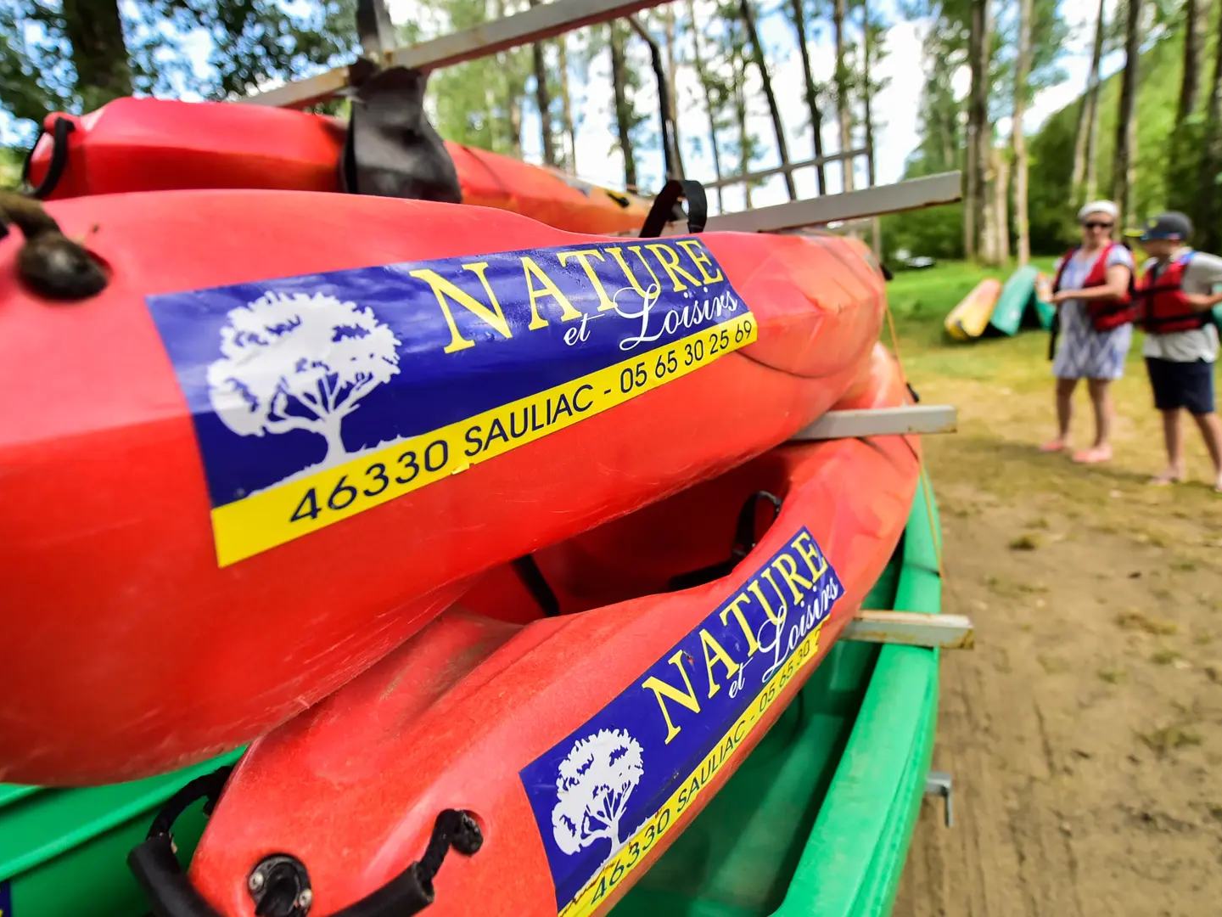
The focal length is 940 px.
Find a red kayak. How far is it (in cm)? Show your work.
Pixel: (288, 162)
Opposite edges: (43, 137), (649, 206)
Apparent span = √((649 - 43)² + (206 - 137)²) = 610 px
Physical span ≈ 141.9 cm
Depth = focal length × physical span / apparent span = 940 × 141.9 / 610 = 218.7 cm
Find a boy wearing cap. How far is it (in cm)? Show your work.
Pixel: (1185, 340)
Opposite edges: (1175, 212), (1221, 493)
Apparent span = √((1221 - 1175)² + (493 - 212)²) = 285 px
Physical span ≈ 150.4 cm
Depth = focal length × physical span / apparent span = 940 × 150.4 / 285 = 496.1 cm
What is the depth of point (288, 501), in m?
1.292
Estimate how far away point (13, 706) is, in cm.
118.7
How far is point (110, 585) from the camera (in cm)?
118.4
